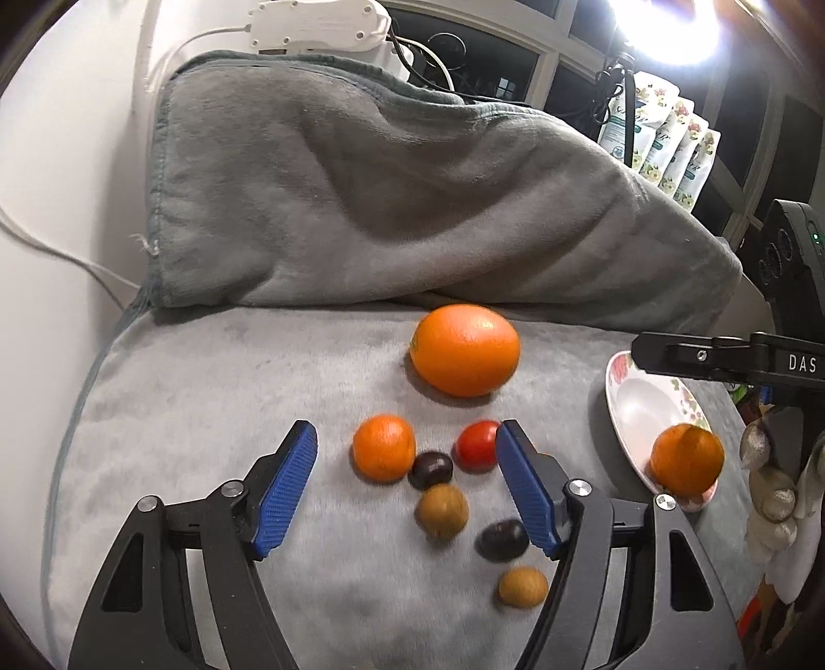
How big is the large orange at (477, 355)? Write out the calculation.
True span ≈ 7.2 cm
Edge pixels: (415, 330), (514, 370)
Span in pixels = √((514 − 415)² + (370 − 330)²) = 107 px
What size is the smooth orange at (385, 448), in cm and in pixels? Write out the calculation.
True span ≈ 3.4 cm
Edge pixels: (352, 448), (415, 448)
Span in pixels = 415 − 352 = 63 px
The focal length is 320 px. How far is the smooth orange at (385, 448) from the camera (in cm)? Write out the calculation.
Distance = focal length × true span / span in pixels = 320 × 3.4 / 63 = 17.3 cm
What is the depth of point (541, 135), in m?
0.20
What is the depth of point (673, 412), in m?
0.25
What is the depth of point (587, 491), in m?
0.07
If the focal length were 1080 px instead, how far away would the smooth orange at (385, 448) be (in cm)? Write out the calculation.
Distance = focal length × true span / span in pixels = 1080 × 3.4 / 63 = 58.3 cm
